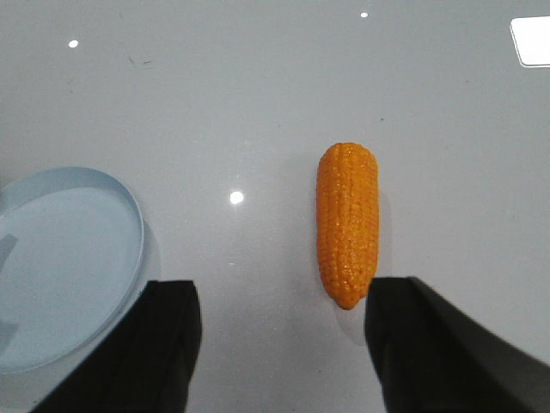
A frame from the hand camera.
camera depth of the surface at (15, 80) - 20.1 inches
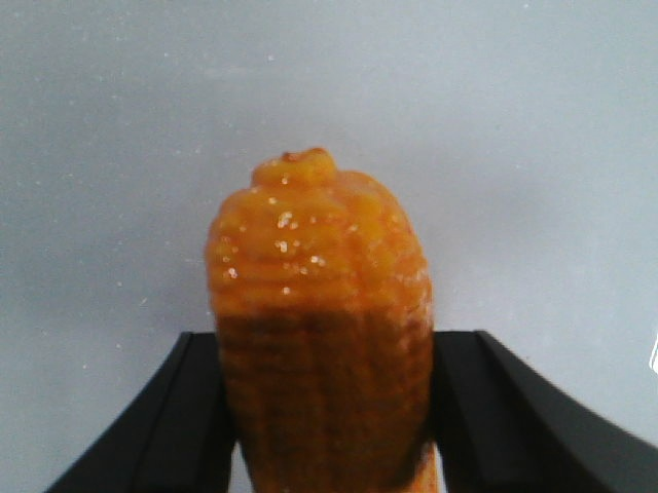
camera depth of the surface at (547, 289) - 5.5 inches
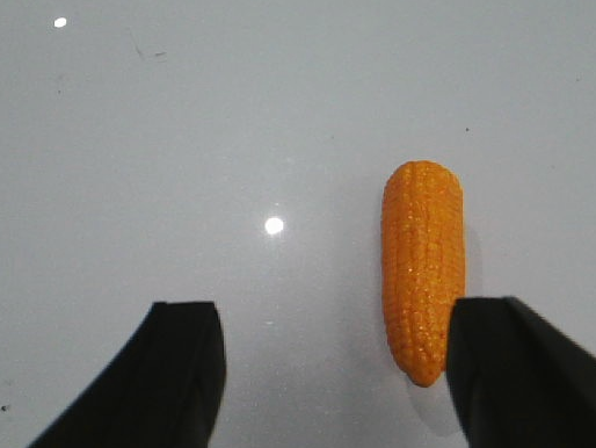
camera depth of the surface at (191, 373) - 3.7 inches
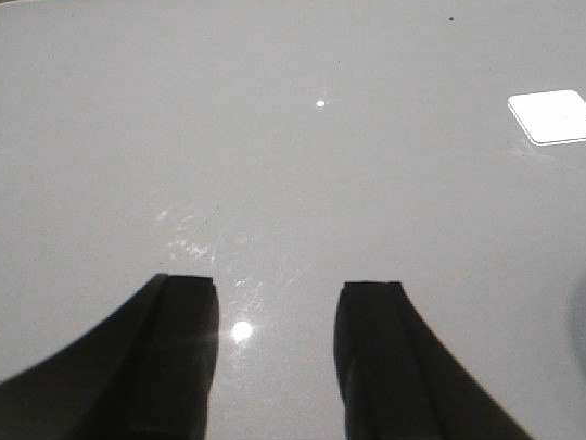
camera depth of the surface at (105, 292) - 16.1 inches
